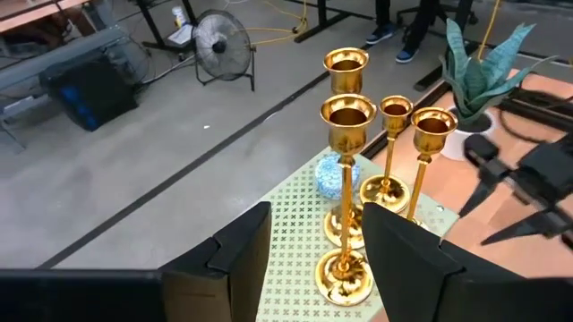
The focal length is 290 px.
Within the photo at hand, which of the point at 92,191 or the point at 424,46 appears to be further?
the point at 424,46

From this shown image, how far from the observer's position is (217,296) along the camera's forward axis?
0.05m

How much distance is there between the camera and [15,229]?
1789 millimetres

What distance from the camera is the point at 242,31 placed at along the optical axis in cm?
222.0

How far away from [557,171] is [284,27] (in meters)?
3.24

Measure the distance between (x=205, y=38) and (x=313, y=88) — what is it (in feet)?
3.09

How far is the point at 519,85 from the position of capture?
2.334 feet

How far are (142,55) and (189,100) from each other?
0.91 metres

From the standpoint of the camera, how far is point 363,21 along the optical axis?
3.01 meters

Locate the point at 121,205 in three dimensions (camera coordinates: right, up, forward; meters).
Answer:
(-1.051, -0.259, 1.801)

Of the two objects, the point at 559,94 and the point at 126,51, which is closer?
the point at 559,94

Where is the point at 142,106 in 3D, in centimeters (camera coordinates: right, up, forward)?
(-128.2, 50.0, 252.4)

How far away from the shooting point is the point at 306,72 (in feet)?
8.29

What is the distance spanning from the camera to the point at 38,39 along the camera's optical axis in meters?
2.29

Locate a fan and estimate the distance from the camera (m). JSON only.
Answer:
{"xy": [219, 38], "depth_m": 2.263}

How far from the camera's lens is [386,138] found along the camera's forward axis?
658 mm

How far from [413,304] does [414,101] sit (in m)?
2.22

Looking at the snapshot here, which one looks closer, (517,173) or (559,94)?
(517,173)
